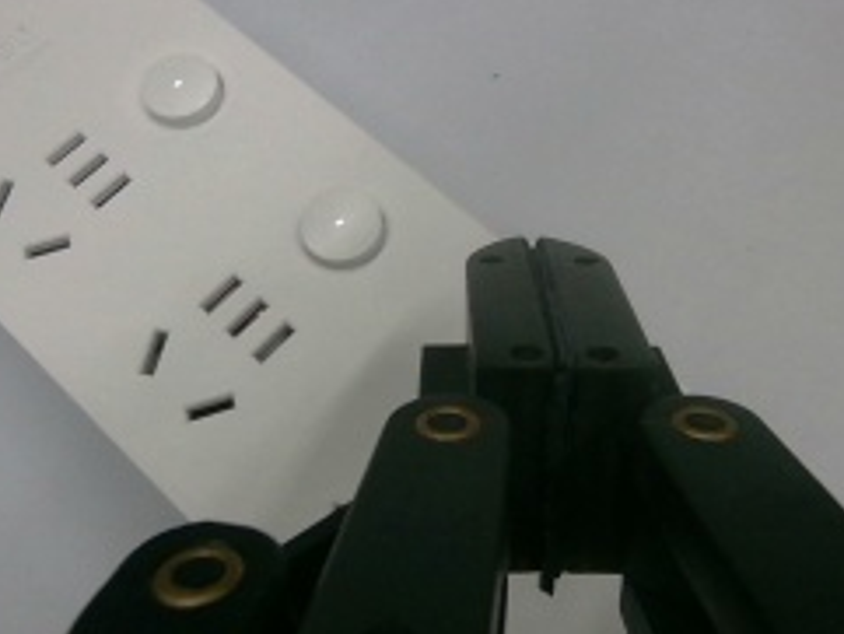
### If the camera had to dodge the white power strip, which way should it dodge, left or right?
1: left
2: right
2

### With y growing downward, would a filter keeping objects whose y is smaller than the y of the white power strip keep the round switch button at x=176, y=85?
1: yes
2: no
1

